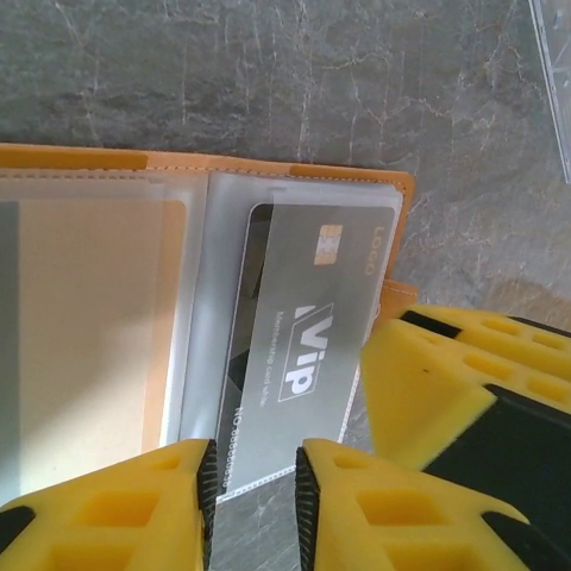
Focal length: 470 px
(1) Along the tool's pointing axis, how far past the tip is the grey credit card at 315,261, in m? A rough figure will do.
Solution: 0.05
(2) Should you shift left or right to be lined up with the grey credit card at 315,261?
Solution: right
